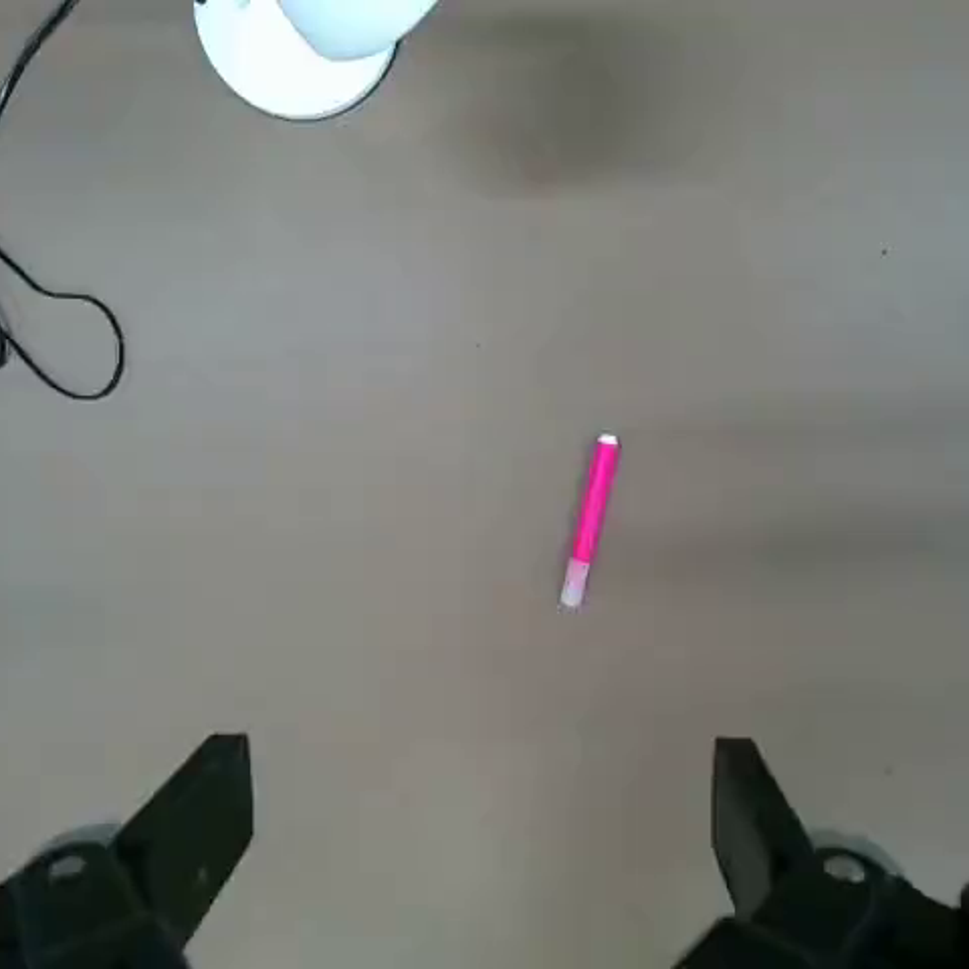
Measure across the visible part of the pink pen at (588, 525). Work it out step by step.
Actual size ≈ 13.6 cm
Edges: (568, 608), (611, 434)
Size in pixels = √((611 - 568)² + (608 - 434)²) = 179 px
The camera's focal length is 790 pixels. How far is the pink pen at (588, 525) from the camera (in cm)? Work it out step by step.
Depth = focal length · actual size / size in pixels = 790 · 13.6 / 179 = 60.0 cm
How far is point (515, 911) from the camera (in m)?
0.646
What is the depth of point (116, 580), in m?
0.604
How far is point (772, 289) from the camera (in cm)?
56.4
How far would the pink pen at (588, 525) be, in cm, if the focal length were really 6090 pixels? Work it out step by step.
Depth = focal length · actual size / size in pixels = 6090 · 13.6 / 179 = 462.7 cm
